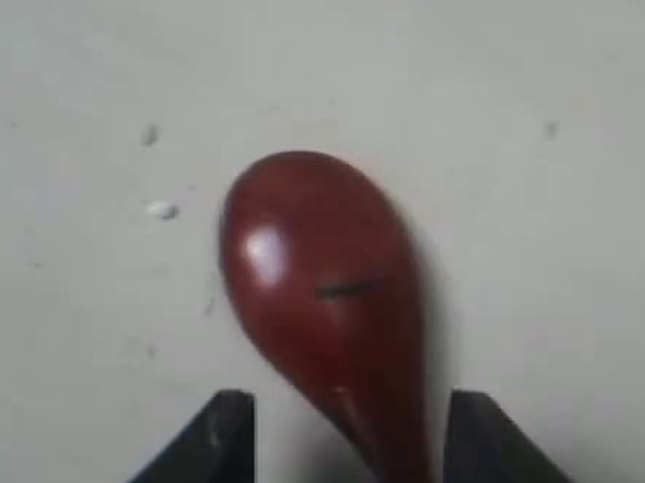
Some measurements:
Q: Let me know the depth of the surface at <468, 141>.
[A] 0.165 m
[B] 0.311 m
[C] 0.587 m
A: [A] 0.165 m
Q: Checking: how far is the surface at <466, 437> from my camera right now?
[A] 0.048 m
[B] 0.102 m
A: [B] 0.102 m
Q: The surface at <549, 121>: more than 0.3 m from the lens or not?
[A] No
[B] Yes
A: [A] No
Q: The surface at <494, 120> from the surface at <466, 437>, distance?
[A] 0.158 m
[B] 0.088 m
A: [B] 0.088 m
